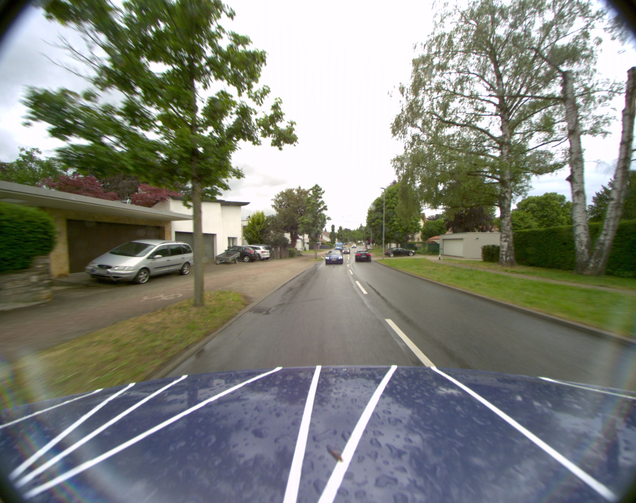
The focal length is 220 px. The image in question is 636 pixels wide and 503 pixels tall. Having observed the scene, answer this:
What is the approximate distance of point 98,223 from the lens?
990cm

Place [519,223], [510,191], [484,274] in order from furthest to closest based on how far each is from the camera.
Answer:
[519,223] → [510,191] → [484,274]

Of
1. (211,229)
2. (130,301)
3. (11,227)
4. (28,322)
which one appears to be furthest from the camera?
(211,229)

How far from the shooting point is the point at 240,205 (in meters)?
27.6

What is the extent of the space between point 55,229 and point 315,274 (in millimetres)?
11380

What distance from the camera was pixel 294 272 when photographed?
16.0 metres

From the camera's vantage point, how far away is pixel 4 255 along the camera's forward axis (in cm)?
506

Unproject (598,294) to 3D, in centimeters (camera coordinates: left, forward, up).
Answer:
(-792, 634, -115)

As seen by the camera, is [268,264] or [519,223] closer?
[268,264]

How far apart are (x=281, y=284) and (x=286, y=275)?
3.19 meters

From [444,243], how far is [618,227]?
25144 millimetres

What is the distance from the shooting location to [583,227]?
9.93 m

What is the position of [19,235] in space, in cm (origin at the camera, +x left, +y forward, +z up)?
(707, 527, 43)

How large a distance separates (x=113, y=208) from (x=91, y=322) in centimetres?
642

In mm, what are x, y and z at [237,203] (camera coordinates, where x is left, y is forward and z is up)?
(9635, 26341, 5906)

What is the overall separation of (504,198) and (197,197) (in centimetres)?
1803

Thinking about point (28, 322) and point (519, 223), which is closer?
point (28, 322)

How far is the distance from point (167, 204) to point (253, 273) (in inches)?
276

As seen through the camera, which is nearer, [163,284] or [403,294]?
[403,294]

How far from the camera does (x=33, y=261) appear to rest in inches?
221

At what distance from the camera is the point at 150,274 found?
9.42 metres

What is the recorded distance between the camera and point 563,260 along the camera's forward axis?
13.3 meters

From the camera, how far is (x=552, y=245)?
45.3 feet
